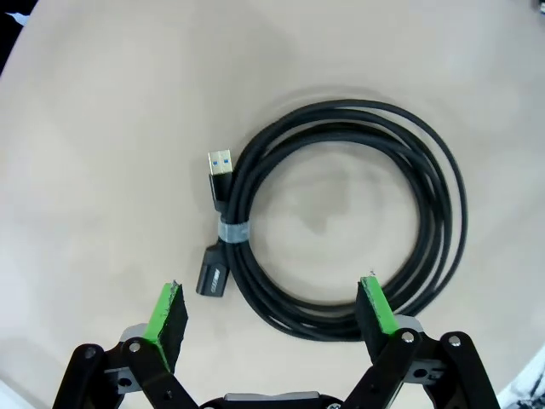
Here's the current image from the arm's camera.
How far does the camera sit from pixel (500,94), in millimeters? about 165 mm
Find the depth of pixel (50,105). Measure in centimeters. about 16.6 cm
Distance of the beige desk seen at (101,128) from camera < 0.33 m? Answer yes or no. yes
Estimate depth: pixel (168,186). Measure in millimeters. about 182 mm
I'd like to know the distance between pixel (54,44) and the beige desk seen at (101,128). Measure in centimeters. about 7.9 cm
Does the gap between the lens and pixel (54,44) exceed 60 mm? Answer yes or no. yes
